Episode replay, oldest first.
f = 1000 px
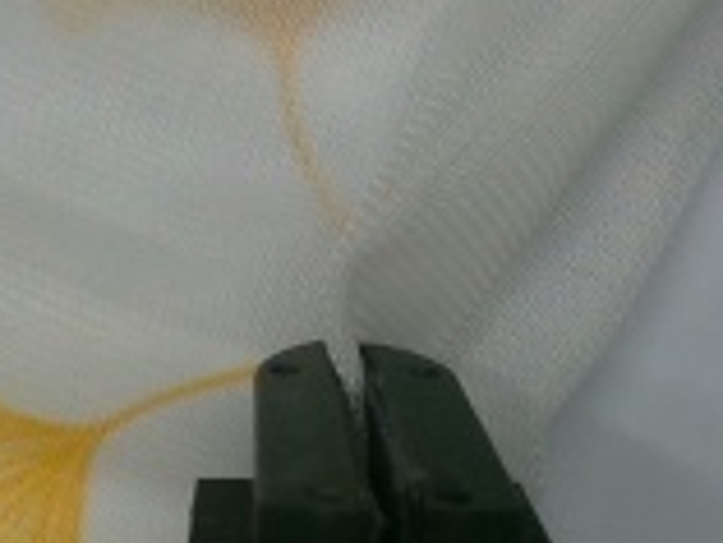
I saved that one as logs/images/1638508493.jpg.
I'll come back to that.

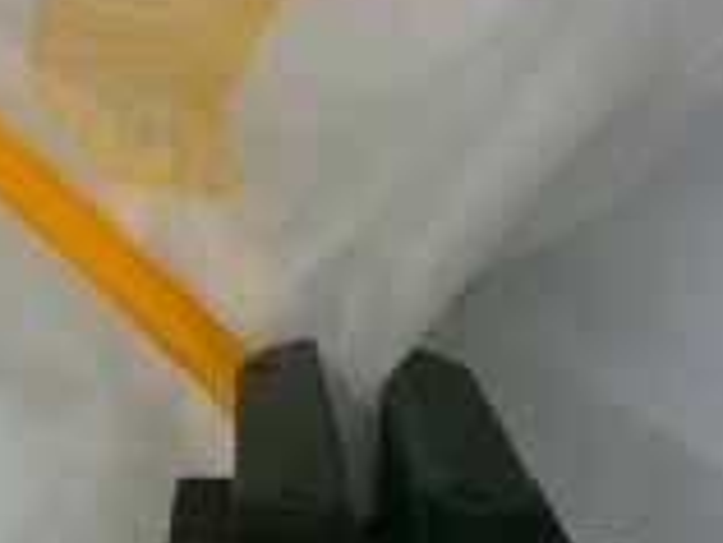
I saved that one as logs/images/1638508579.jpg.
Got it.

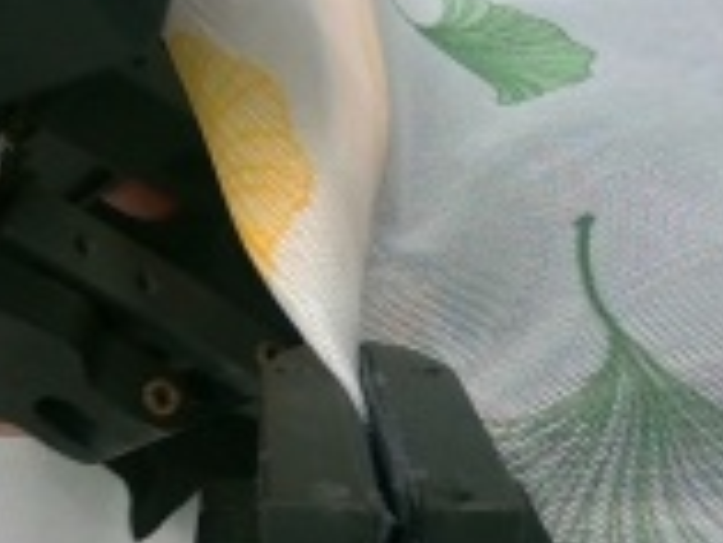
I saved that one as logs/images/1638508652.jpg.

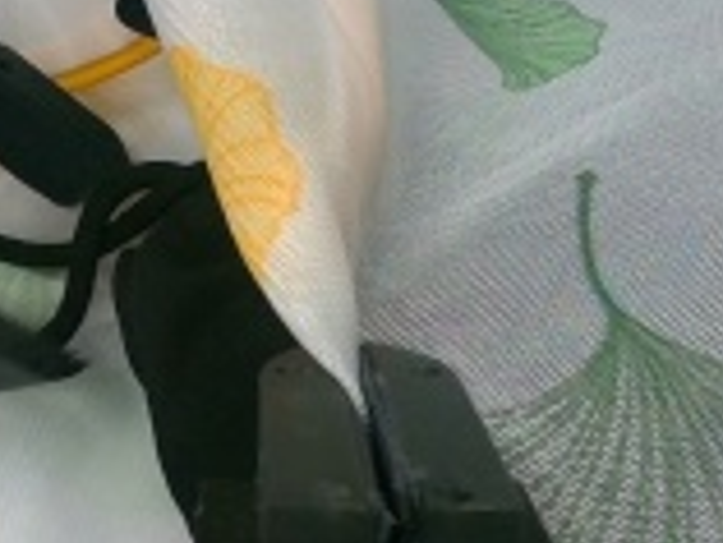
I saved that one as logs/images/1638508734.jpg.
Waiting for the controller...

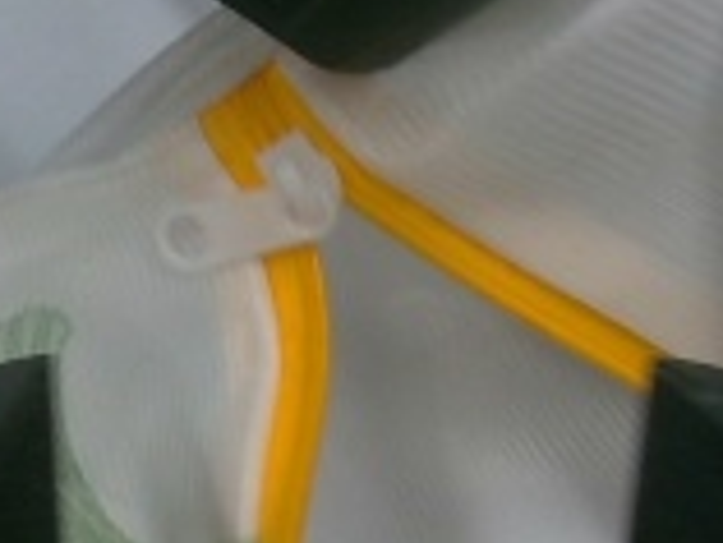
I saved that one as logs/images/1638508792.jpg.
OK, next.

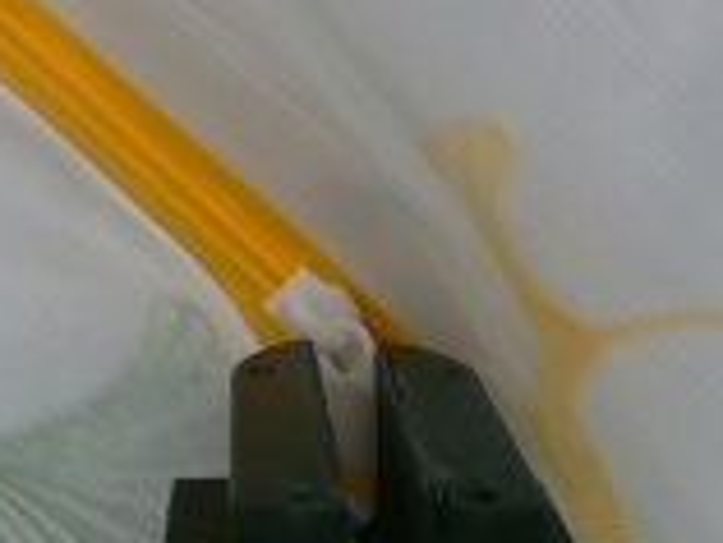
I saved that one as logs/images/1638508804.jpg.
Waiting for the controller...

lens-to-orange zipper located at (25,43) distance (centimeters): 13.1
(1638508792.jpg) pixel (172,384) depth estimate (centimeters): 13.2
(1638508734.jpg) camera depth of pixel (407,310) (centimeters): 20.2
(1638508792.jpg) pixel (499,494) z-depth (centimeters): 14.0
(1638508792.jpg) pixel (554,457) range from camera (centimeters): 13.9
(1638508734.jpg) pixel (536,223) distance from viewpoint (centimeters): 21.4
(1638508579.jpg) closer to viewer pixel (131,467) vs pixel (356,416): pixel (356,416)
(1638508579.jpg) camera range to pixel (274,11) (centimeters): 16.4
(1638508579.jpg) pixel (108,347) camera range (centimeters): 15.2
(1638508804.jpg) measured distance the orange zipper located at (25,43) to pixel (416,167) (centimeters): 5.4
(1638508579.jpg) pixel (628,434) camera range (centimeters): 15.0
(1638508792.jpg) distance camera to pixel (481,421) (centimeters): 14.9
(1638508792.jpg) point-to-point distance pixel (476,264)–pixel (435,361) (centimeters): 1.6
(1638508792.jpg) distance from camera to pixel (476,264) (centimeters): 14.8
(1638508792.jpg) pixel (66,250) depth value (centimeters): 13.1
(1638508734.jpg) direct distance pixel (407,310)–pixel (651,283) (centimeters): 4.8
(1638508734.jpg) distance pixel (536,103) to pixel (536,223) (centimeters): 3.2
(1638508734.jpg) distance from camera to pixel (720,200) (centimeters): 21.3
